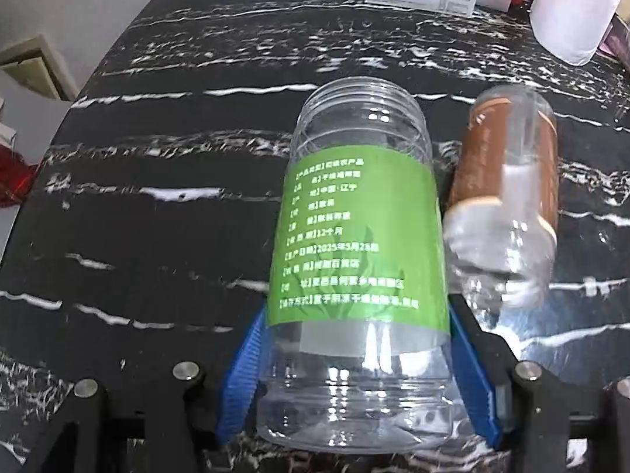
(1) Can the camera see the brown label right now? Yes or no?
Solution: yes
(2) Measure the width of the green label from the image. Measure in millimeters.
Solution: 52
